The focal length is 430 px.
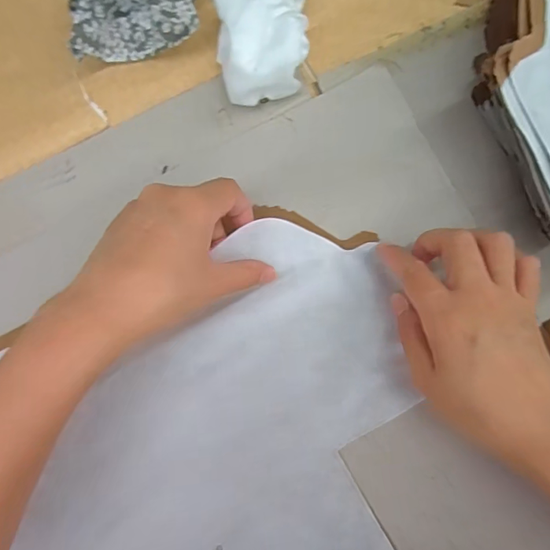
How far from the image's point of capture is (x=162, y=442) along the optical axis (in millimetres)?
293

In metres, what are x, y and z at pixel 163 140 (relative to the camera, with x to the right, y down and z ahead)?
(-0.087, -0.104, 0.342)

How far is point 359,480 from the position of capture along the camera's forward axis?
291 millimetres

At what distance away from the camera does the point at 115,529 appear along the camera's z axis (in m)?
0.280

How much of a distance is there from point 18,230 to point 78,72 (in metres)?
0.129

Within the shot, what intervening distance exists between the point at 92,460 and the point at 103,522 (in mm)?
43

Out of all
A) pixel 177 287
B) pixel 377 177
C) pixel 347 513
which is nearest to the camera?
pixel 177 287

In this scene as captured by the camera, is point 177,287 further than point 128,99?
No

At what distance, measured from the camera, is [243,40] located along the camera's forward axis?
30.6 cm

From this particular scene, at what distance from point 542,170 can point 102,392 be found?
32.0 cm

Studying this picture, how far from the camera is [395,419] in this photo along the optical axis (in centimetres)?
29.7

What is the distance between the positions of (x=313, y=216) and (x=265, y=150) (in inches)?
2.49

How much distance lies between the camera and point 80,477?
0.924 ft

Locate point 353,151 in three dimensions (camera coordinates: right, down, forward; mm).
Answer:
(60, -93, 340)

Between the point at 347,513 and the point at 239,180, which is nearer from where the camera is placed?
the point at 347,513

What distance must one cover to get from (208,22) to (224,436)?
0.311 meters

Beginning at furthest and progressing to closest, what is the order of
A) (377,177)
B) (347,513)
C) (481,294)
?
(377,177)
(347,513)
(481,294)

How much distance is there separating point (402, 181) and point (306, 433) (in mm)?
198

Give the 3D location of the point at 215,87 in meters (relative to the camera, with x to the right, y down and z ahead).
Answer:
(-0.047, -0.145, 0.348)

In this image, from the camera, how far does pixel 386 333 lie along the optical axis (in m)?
0.309

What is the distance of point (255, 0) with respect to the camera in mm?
307

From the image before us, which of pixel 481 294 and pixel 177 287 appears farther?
pixel 481 294

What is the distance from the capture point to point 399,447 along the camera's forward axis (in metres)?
0.295
